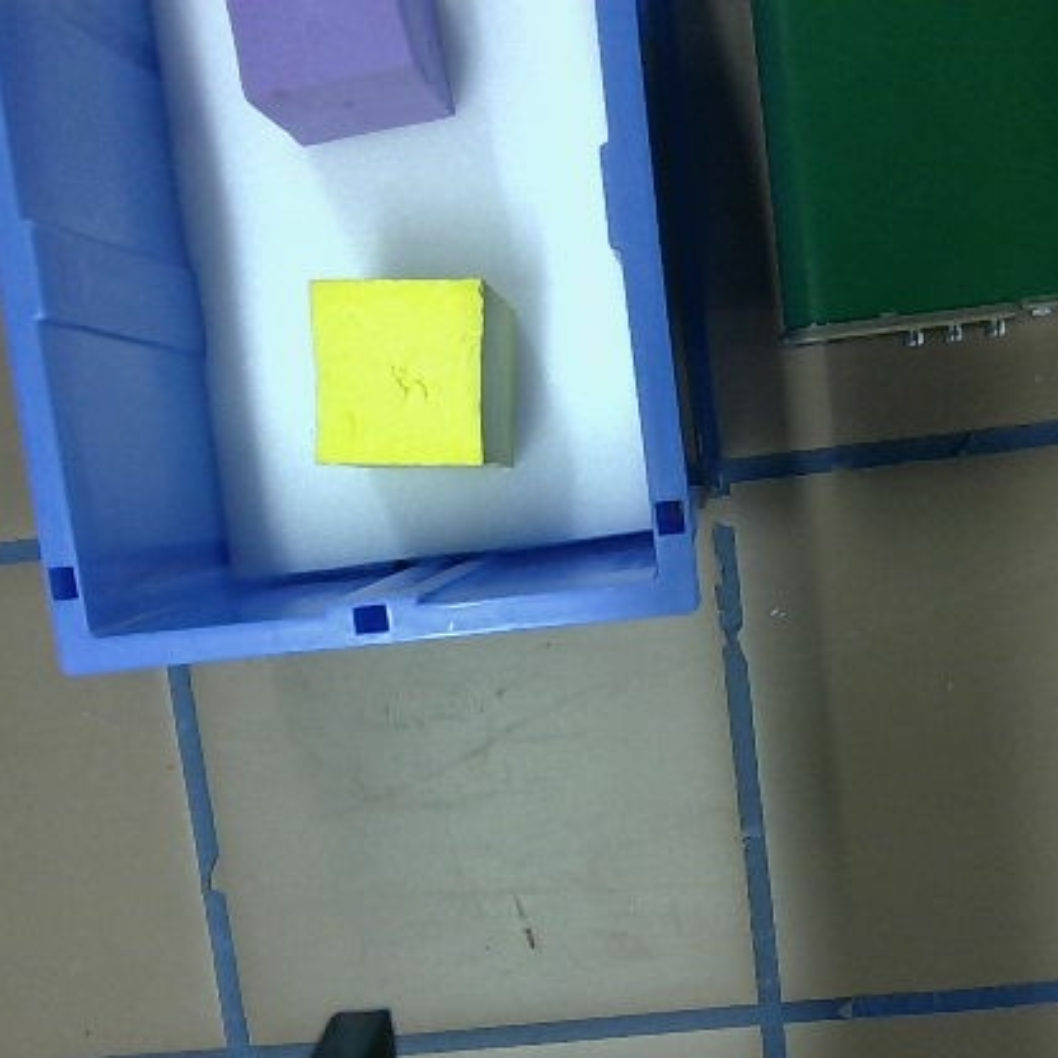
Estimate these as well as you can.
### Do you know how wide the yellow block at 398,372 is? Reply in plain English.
The real-world width of the yellow block at 398,372 is close to 73mm.

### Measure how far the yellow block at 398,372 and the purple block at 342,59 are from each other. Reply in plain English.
Between the yellow block at 398,372 and the purple block at 342,59, the distance is 107mm.

